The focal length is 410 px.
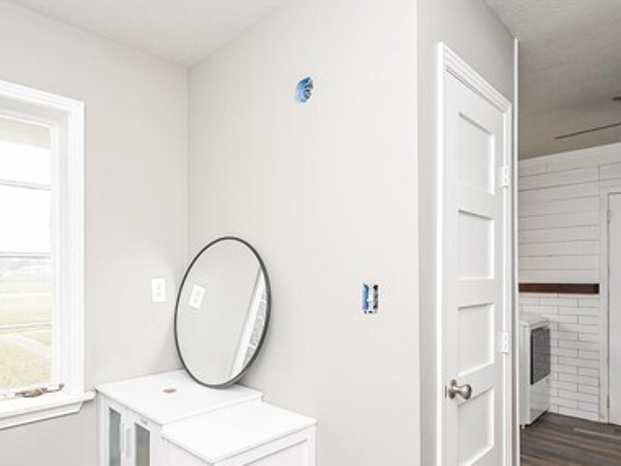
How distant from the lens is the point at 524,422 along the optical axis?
388 cm

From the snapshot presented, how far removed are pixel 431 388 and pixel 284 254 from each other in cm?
82

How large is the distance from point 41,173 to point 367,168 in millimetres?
1617

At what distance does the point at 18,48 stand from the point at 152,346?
161 centimetres

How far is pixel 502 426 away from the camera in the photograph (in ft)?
6.59

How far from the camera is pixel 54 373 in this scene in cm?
190

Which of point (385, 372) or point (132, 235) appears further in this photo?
point (132, 235)

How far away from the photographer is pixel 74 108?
1980 millimetres

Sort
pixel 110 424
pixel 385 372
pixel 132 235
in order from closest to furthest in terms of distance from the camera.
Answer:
1. pixel 385 372
2. pixel 110 424
3. pixel 132 235

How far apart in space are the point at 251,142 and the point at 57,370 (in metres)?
1.53

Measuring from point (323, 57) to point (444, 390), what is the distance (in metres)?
1.40

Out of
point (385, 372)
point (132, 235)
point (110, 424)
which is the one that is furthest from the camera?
point (132, 235)

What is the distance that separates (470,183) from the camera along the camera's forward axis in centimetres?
187

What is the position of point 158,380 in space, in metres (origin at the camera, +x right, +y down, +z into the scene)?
(-0.83, 0.80, 2.08)

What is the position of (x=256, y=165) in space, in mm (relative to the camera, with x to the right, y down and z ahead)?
(-281, -325, 2065)

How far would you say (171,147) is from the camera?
2.42 m

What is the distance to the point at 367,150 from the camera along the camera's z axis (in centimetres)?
163

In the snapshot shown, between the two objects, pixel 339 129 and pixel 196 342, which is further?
pixel 196 342

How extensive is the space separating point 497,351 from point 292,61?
163 cm

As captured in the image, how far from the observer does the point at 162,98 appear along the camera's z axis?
2.39 meters

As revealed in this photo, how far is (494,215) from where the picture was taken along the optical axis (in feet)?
6.66

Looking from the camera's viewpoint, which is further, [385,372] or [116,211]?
[116,211]

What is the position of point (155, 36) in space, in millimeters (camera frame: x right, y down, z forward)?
(-825, -1017, 2180)
